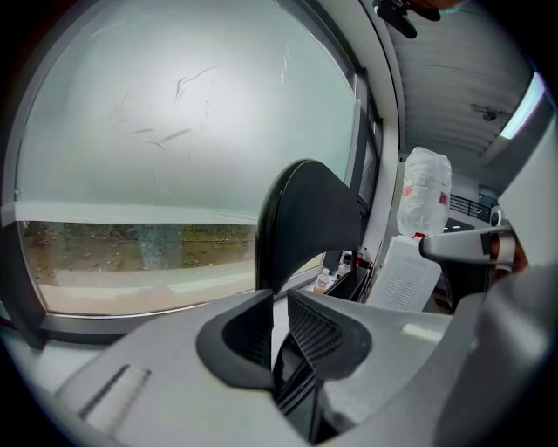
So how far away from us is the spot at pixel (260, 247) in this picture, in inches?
5.3 in
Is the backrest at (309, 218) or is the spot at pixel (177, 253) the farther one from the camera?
the spot at pixel (177, 253)
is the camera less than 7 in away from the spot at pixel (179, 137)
no
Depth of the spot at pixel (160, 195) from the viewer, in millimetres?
258 mm
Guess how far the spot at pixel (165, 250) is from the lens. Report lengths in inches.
12.7 in
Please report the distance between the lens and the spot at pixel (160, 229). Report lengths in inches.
11.8 in
